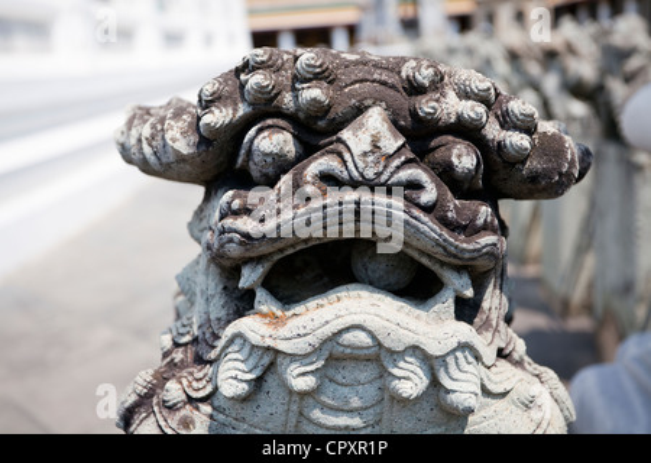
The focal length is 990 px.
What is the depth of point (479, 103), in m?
0.721
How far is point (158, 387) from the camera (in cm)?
78.2
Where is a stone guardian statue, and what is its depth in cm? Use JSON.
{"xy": [346, 252], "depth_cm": 78.3}
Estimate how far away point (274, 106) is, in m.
0.715
